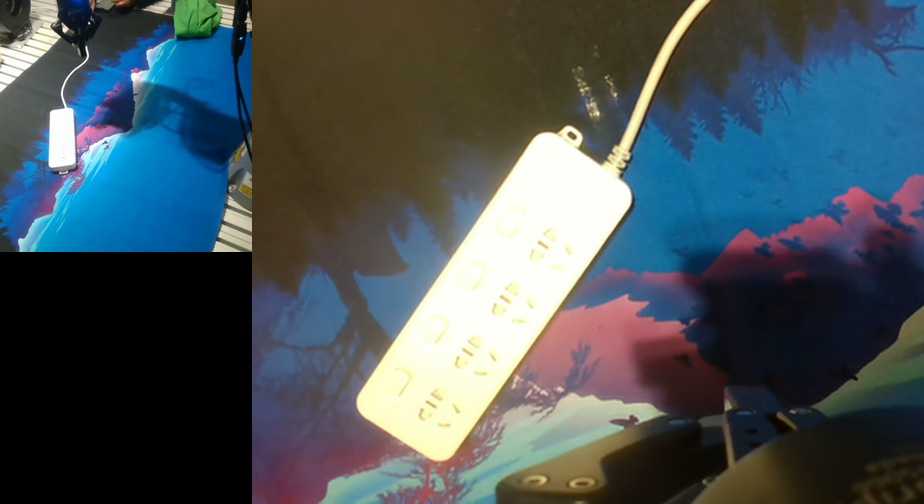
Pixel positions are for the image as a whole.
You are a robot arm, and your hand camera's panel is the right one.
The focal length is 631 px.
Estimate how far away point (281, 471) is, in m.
0.447
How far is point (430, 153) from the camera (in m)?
0.410
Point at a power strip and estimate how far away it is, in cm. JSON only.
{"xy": [499, 291], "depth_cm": 40.9}
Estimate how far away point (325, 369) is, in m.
0.435
